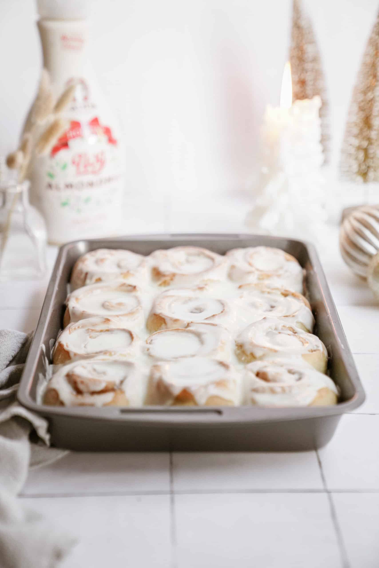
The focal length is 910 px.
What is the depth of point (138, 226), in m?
1.051
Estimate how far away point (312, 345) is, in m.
0.677
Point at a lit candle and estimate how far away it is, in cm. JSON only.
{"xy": [290, 170], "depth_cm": 97.7}
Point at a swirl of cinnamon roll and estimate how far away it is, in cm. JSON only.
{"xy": [95, 385], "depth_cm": 61.5}
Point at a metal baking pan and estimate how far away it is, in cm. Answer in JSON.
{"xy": [193, 419], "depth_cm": 57.6}
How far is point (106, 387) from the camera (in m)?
0.614
